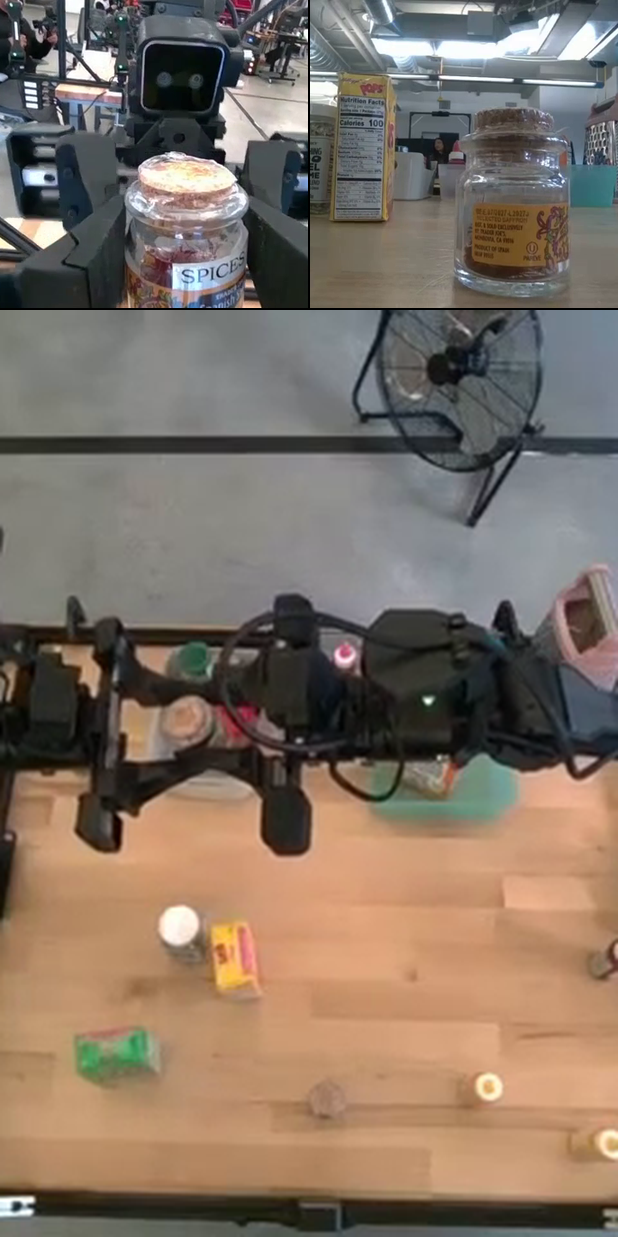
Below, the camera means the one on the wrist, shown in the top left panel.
(1) Determine how far the end effector tips are from the spice jar seen at (186, 261). Give it in inches.
Solution: That's about 1.2 inches.
